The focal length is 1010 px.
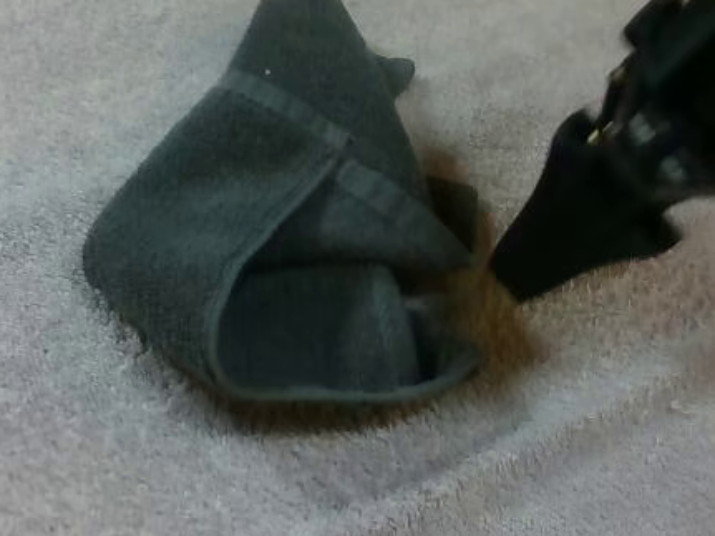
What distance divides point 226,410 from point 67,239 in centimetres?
9.0

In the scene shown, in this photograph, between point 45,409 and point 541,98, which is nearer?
point 45,409

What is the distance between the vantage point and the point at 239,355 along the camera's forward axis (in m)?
0.368

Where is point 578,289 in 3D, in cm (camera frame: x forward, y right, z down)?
(43.5, 9.6, 0.9)

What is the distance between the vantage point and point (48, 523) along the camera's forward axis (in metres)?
0.327

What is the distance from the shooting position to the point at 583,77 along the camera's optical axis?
516 mm

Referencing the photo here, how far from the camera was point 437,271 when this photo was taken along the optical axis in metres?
0.412

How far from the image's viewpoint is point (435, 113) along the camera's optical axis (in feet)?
1.550

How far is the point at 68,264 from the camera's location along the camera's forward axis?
1.252 feet

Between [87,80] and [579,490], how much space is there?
0.856 feet

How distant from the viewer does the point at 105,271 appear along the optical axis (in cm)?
37.3

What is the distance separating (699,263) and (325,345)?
0.631 ft

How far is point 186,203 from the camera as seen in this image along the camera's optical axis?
1.219 feet

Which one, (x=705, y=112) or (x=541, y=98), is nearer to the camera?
(x=705, y=112)

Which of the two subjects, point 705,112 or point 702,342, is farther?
point 702,342

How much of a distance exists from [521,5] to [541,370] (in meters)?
0.226

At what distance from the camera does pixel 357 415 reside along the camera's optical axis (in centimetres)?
37.3

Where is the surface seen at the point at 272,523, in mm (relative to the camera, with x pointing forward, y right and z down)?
(342, -28, 86)

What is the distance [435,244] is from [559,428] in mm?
88

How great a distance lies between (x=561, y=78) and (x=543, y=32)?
0.034 meters

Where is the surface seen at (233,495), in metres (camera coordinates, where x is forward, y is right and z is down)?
(0.344, -0.042, 0.077)
